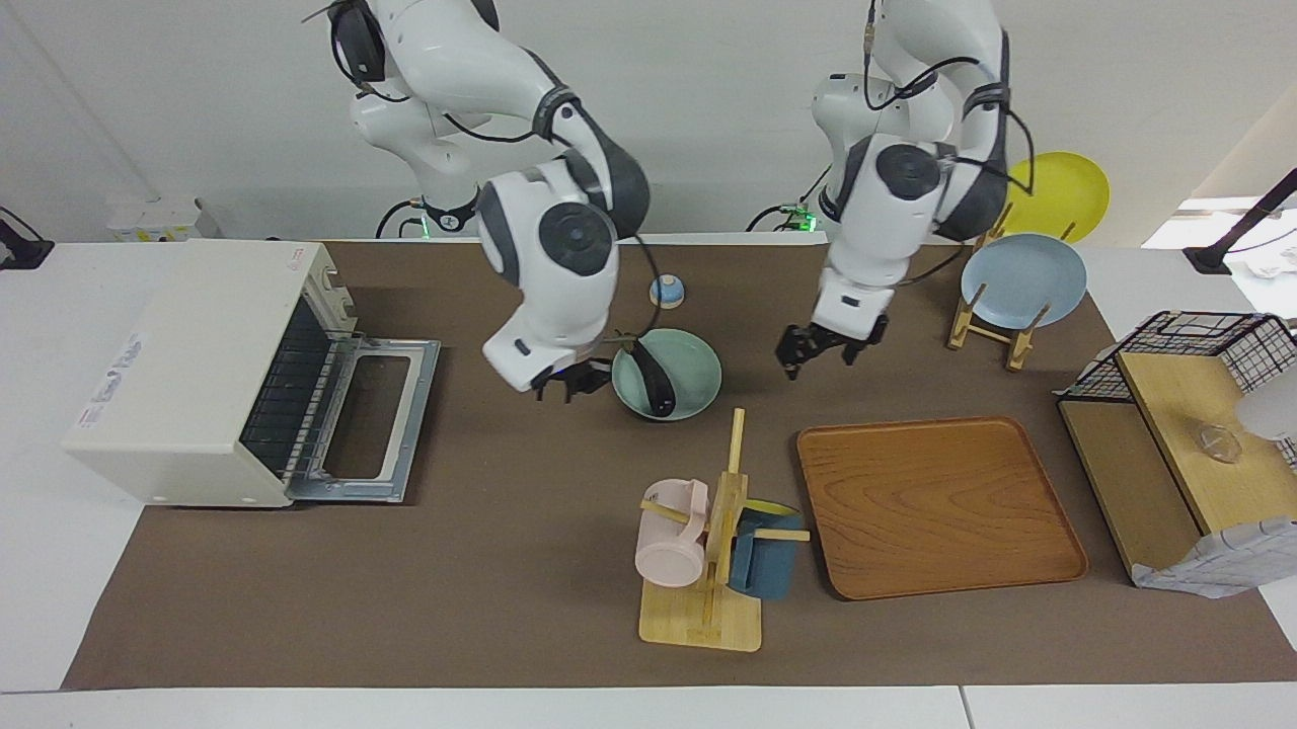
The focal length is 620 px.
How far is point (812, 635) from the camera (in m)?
0.824
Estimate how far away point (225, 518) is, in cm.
89.9
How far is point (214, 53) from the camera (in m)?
1.519
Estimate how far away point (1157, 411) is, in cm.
85.3
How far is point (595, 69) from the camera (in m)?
1.593
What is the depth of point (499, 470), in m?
0.954
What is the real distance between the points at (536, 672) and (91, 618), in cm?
59.0
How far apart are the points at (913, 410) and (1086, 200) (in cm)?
49.4
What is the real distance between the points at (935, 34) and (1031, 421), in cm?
63.2
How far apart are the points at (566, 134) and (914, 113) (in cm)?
71.0
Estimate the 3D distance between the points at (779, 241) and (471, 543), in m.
0.809
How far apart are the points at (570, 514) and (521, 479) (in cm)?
9.7
